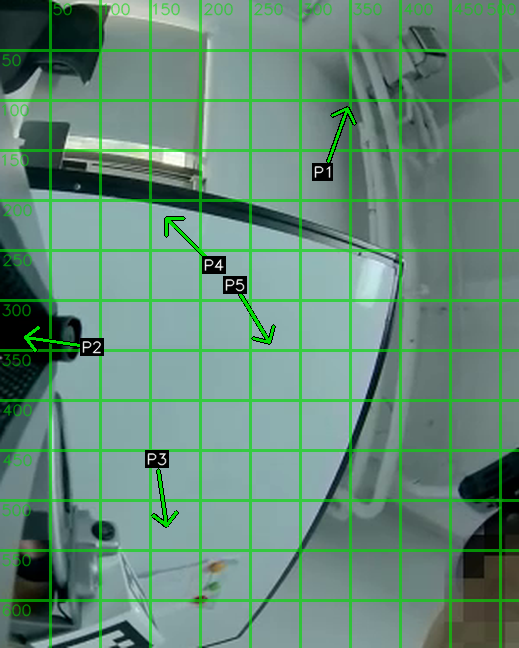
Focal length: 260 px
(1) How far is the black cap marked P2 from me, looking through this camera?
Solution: 7.1 cm
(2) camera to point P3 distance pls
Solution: 29.8 cm
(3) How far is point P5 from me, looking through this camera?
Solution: 31.3 cm
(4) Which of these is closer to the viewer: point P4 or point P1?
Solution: point P4
